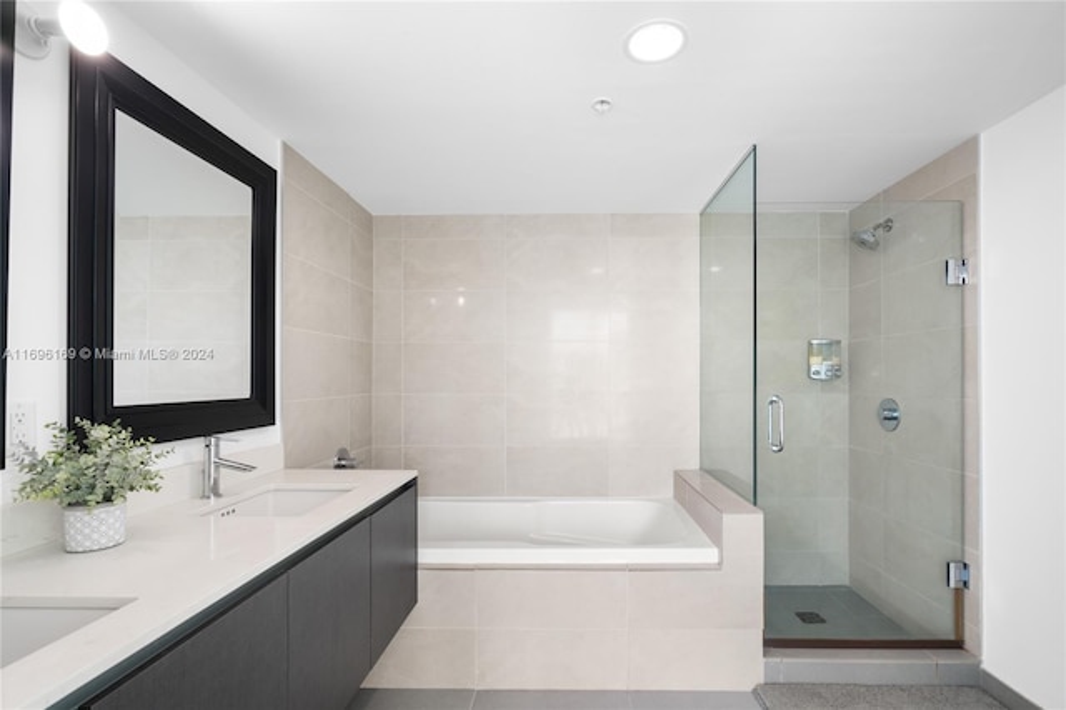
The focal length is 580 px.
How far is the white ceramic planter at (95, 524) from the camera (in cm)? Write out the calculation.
Endpoints: (63, 528), (126, 528)
True size ≈ 13.6 cm
Size in pixels = 126 - 63 = 63 px
Depth = focal length · true size / size in pixels = 580 · 13.6 / 63 = 125.2 cm
